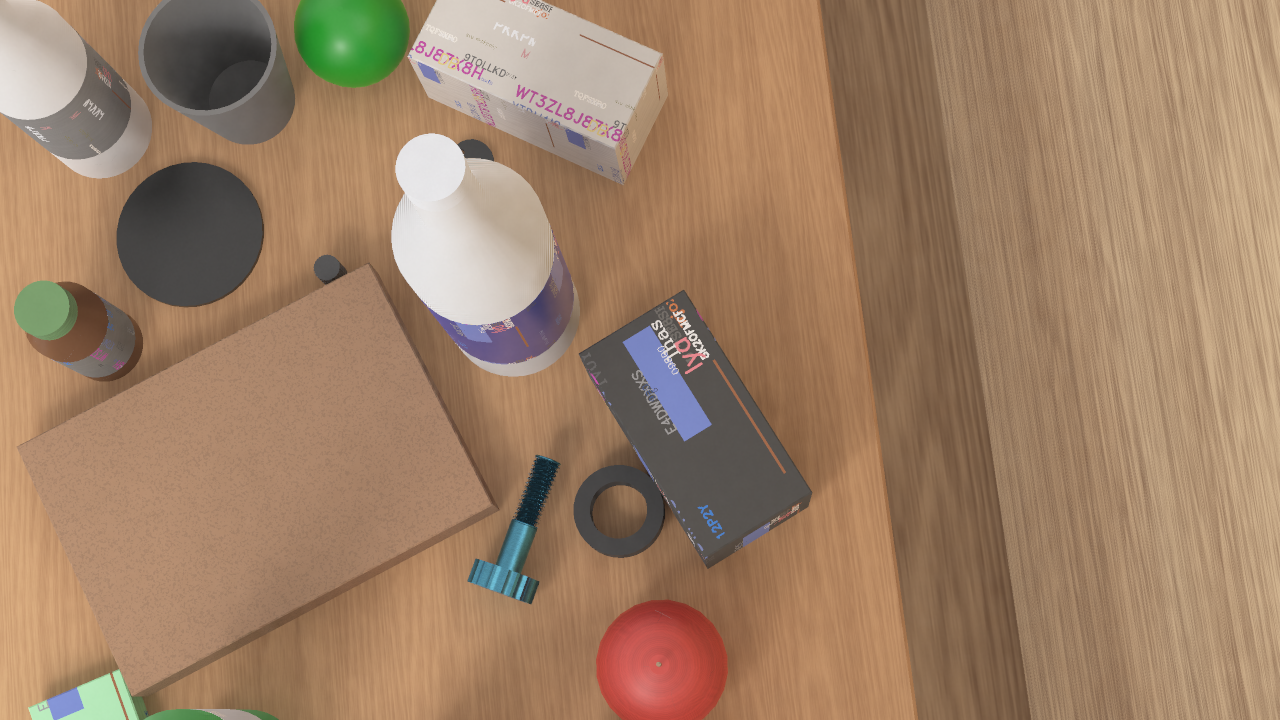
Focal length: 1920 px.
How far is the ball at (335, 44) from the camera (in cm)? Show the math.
Physical size ≈ 6.3 cm
Opposite edges: (296, 44), (407, 44)
Size in pixels = 407 - 296 = 111 px
Distance from the camera = focal length · physical size / size in pixels = 1920 · 6.3 / 111 = 109.0 cm
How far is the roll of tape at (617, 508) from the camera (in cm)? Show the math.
Physical size ≈ 5.1 cm
Opposite edges: (587, 478), (651, 543)
Size in pixels = √((651 - 587)² + (543 - 478)²) = 91 px
Distance from the camera = focal length · physical size / size in pixels = 1920 · 5.1 / 91 = 107.6 cm
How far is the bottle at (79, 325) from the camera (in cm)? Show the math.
Physical size ≈ 4.2 cm
Opposite edges: (57, 361), (98, 295)
Size in pixels = √((98 - 57)² + (361 - 295)²) = 78 px
Distance from the camera = focal length · physical size / size in pixels = 1920 · 4.2 / 78 = 103.4 cm
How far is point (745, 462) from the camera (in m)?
1.013
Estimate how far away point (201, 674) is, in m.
1.084
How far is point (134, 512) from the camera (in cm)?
107.2
